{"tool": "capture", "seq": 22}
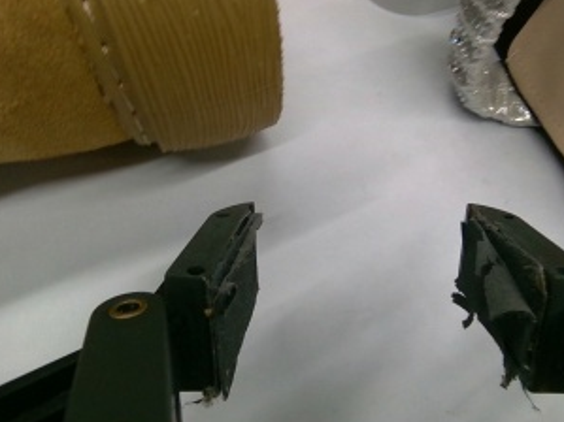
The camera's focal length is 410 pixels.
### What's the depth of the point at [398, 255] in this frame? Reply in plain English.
13 centimetres from the camera.

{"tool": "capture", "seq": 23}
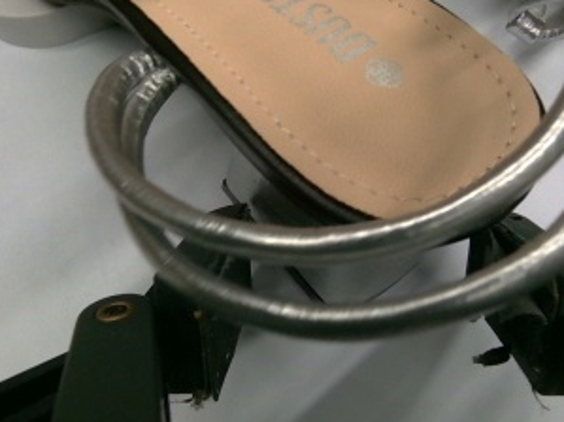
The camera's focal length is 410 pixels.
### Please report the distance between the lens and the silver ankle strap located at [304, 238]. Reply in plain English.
Around 4 centimetres.

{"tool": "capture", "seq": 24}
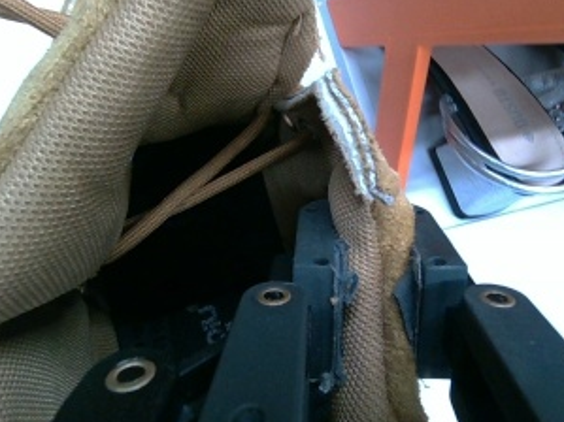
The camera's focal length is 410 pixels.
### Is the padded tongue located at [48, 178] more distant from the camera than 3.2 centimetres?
Yes.

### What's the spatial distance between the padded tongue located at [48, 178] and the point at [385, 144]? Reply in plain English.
Close to 18 centimetres.

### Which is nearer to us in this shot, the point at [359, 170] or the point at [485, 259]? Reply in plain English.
The point at [359, 170], I think.

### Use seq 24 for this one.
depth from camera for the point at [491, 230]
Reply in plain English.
I'd estimate 24 centimetres.

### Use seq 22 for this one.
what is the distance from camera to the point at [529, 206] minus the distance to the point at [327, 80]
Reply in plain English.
Looks like -3 centimetres.

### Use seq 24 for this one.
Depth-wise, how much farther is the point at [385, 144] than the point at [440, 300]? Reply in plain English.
15 centimetres behind.

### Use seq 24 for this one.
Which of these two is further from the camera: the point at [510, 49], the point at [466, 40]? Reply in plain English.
That would be the point at [510, 49].

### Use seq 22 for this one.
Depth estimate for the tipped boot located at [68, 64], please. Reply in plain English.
Somewhere near 10 centimetres.

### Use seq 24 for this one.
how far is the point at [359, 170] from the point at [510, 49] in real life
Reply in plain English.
About 26 centimetres, straight-line.

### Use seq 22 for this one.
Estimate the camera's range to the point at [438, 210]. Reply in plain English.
It's roughly 14 centimetres from the lens.

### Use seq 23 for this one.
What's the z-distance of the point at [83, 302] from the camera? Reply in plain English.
Depth: 11 centimetres.

